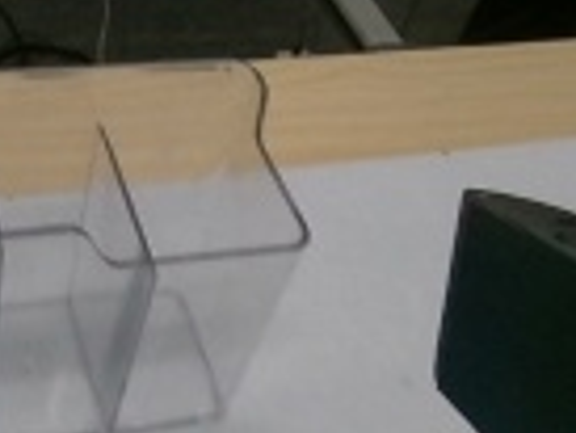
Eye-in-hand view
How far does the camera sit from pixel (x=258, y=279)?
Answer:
9.8 in
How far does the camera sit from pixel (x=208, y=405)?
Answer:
11.6 in
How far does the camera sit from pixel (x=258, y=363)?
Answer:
12.7 in
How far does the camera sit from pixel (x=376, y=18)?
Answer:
65.5 in
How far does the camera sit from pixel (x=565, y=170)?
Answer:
17.7 in
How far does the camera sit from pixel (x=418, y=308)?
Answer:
14.3 in
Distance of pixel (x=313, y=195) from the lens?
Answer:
15.4 in
